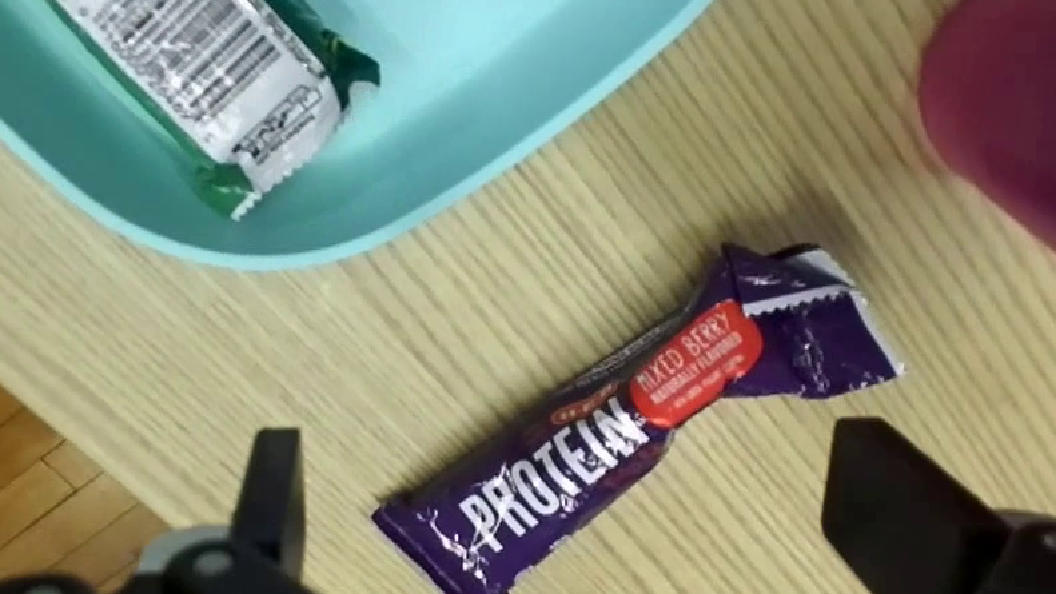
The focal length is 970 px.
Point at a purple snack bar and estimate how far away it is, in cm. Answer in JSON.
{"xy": [774, 338], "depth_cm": 24.5}
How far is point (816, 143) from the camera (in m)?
0.250
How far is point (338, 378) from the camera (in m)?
0.278
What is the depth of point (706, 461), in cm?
29.4
